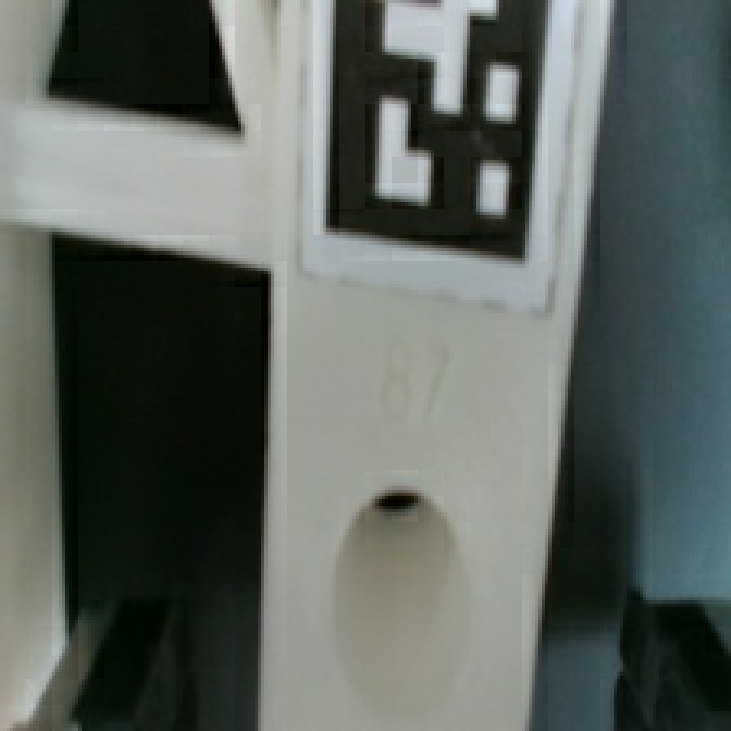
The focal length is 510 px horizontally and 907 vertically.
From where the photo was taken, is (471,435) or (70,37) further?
(70,37)

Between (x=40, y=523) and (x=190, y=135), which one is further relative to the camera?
(x=40, y=523)

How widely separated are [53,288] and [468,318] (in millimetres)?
67

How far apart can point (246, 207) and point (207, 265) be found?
0.96 inches

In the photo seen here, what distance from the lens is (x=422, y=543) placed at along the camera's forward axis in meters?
0.08

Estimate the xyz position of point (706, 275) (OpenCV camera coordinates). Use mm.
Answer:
(53, -7, 81)

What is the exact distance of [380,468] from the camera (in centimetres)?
5.5

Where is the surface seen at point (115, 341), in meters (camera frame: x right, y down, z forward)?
(-0.041, -0.002, 0.084)

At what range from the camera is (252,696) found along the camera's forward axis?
0.304ft

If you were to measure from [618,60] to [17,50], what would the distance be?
0.270 feet

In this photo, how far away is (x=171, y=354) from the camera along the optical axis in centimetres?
8.4

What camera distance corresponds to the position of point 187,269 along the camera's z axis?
0.08 meters

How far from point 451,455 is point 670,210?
0.05 m

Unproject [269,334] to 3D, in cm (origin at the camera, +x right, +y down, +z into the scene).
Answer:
(-1.6, -0.2, 8.3)

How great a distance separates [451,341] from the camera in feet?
0.17

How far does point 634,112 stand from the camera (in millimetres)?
78

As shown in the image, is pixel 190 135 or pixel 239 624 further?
pixel 239 624

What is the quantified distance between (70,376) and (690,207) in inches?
3.92

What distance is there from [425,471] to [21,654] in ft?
0.25

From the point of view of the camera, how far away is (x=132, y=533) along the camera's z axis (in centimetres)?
8.8

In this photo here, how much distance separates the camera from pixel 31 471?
0.08 meters
